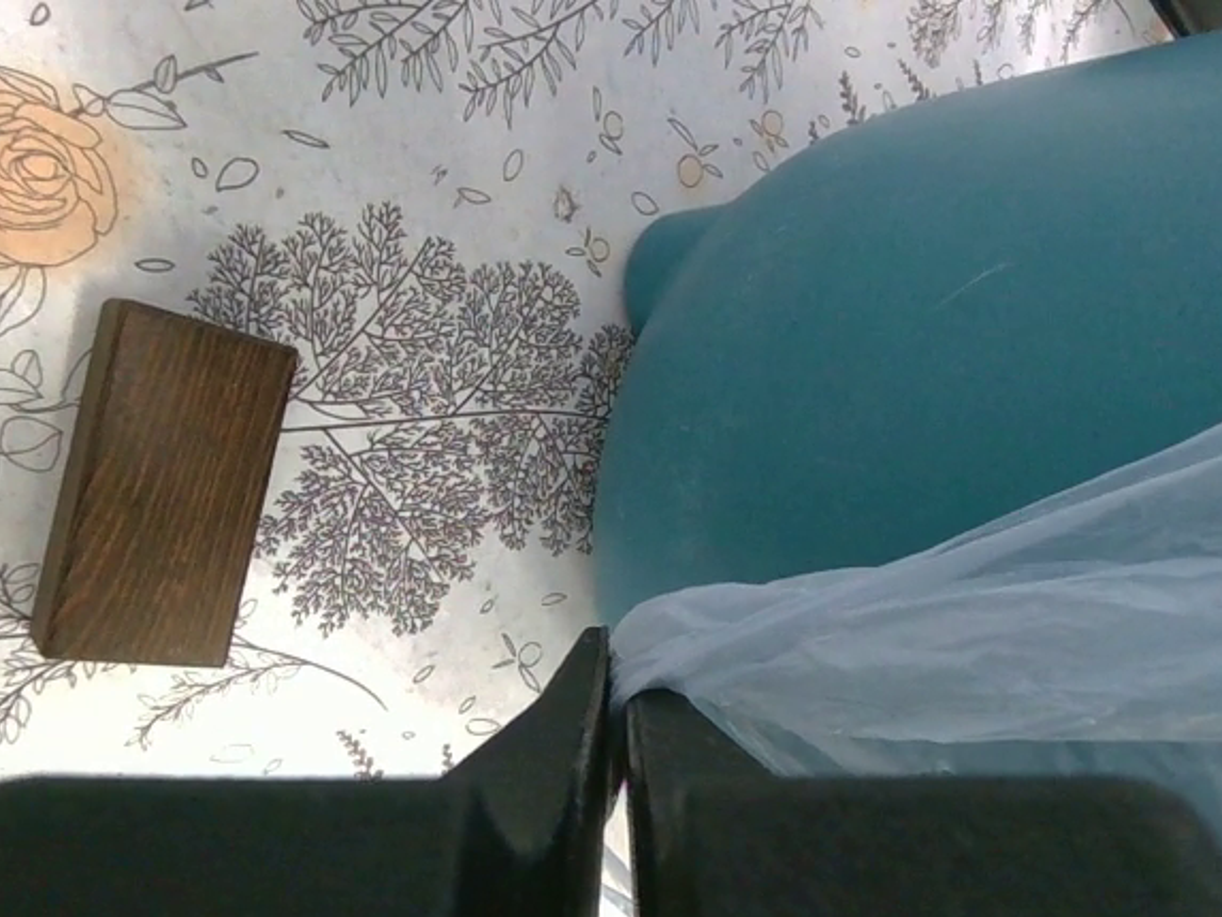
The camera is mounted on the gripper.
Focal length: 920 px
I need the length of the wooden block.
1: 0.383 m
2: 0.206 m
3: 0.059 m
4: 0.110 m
3: 0.059 m

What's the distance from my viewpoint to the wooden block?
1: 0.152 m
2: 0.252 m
1: 0.152 m

